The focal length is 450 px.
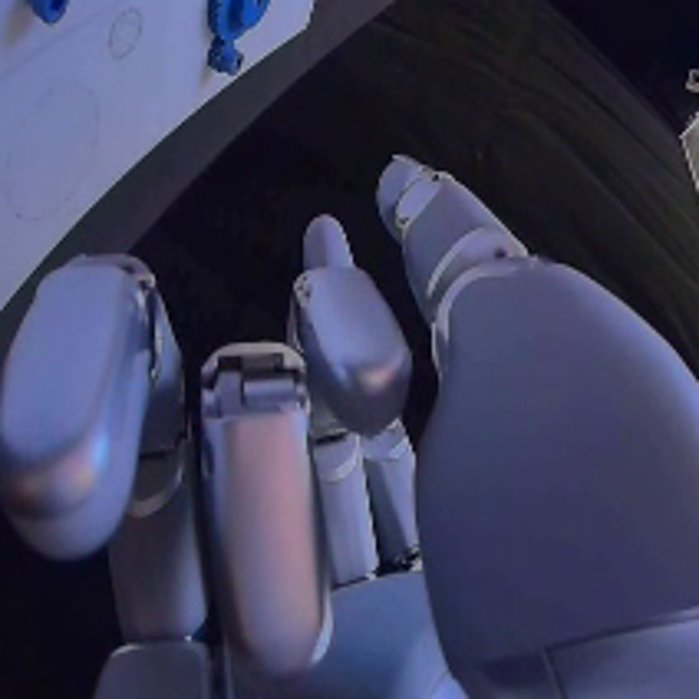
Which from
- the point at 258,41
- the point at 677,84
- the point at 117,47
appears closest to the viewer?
the point at 117,47

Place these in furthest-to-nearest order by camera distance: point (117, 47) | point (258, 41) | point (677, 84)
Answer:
point (677, 84), point (258, 41), point (117, 47)

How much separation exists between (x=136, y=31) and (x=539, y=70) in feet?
5.984

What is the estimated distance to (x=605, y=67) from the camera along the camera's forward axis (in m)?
2.105

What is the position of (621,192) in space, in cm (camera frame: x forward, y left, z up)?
(139.5, -99.6, 46.6)

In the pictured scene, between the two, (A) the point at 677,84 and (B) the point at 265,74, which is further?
(A) the point at 677,84

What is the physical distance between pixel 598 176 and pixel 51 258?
1.610 metres

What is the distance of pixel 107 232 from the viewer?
0.971 ft

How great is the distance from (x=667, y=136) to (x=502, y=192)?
6.190ft

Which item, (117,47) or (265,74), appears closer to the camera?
(117,47)

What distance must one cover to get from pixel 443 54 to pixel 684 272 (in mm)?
1118

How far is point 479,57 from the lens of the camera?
4.604 feet

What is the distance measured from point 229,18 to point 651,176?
2.016 m

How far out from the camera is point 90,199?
9.98 inches

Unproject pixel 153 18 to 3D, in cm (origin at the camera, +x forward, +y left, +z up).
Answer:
(21.6, 11.7, 14.4)

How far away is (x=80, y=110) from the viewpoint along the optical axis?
0.204m

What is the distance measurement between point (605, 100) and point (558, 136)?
75.7 cm

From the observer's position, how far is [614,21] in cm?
203.1

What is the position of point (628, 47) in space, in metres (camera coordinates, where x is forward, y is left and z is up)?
(2.069, -1.627, 1.476)

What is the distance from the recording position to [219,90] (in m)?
0.331

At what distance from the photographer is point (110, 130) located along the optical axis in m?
0.237

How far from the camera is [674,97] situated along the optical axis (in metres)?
2.092
